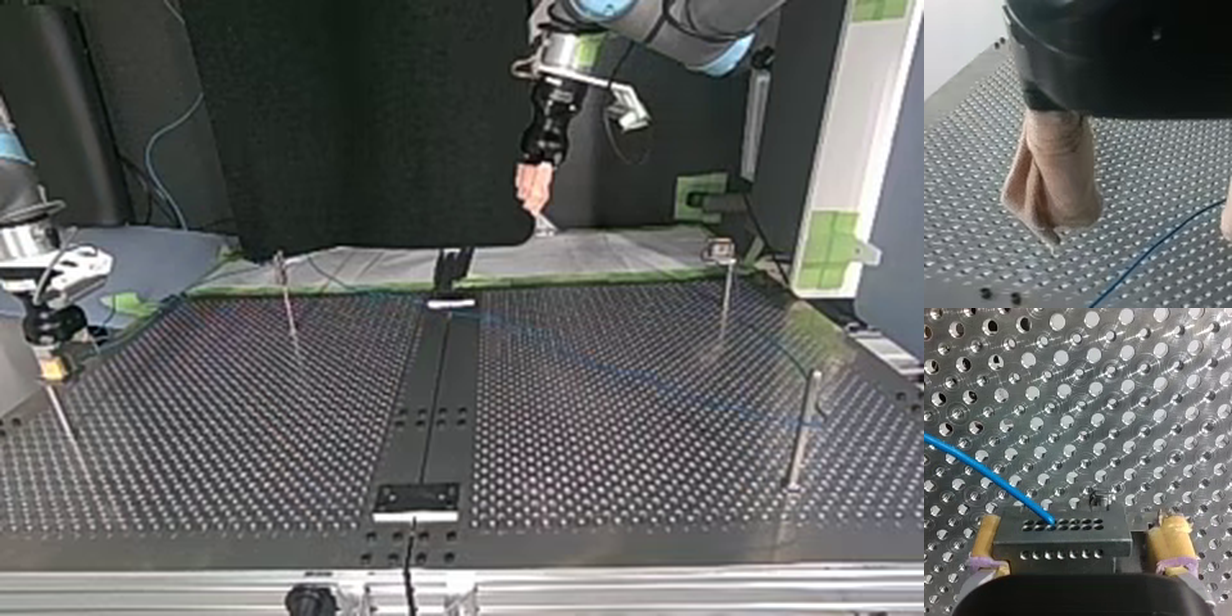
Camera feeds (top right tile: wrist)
What's the depth to the point at (1180, 144)? [metres] Digits only.
=> 0.757
Looking at this photo, what's the depth of the point at (1123, 153)? [metres] Digits only.
=> 0.735
I'm trying to tell which is farther from the camera, the point at (944, 50) or the point at (988, 200).
=> point at (944, 50)
Give the depth of the point at (1135, 179) relative to the camera. [metres] Digits only.
=> 0.681
Is the distance from the camera to the point at (949, 176) greater than the distance to the point at (1142, 250)?
=> yes
